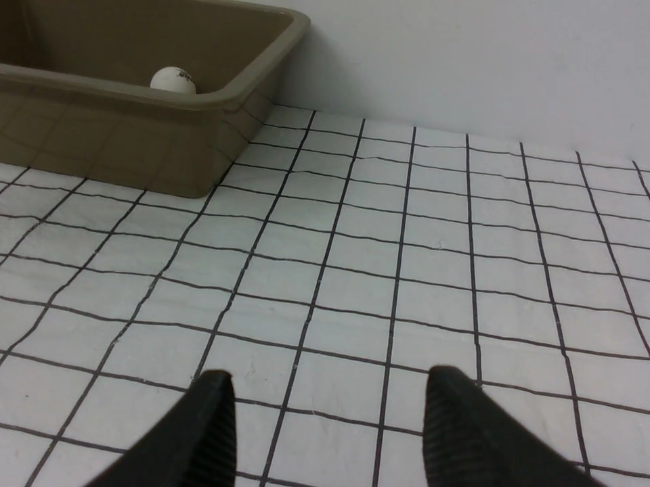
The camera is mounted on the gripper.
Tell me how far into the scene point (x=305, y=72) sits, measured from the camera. Approximately 58.0cm.
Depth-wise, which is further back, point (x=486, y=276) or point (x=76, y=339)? Point (x=486, y=276) is more distant.
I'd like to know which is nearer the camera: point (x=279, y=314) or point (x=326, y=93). Going with point (x=279, y=314).
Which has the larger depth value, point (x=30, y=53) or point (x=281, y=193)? It would be point (x=30, y=53).
